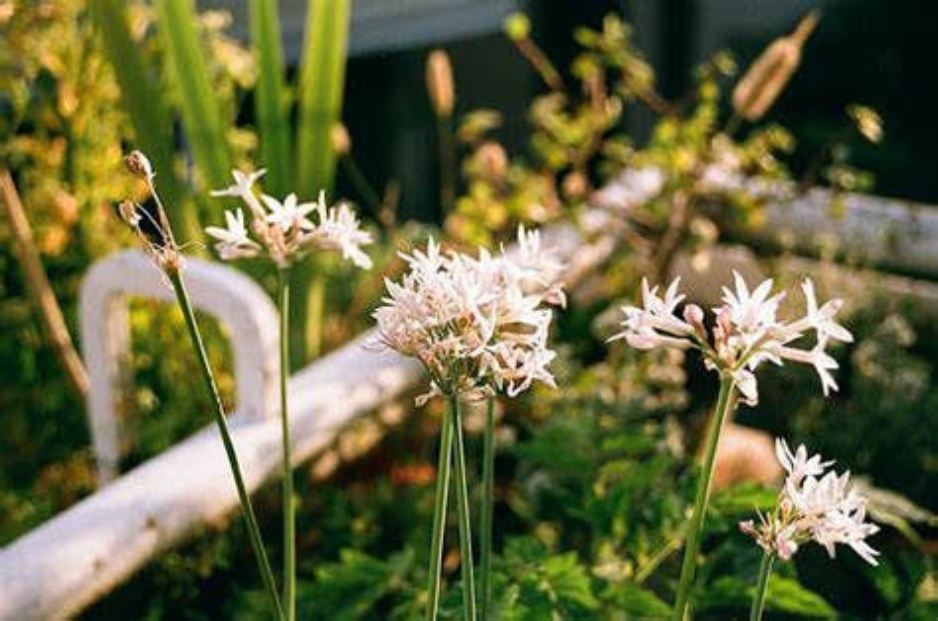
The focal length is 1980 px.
1. Between the white flower cluster seen at (737, 331) and the dried seed pod seen at (772, 72), what's the distance?
Roughly 40.6 centimetres
2. From the camera's point of view, how much farther is the spot at (343, 532) than the white flower cluster seen at (737, 331)?
Roughly 37.0 centimetres
3. Does the spot at (756, 337) appear deeper in the image than the dried seed pod seen at (772, 72)? Yes or no?
No
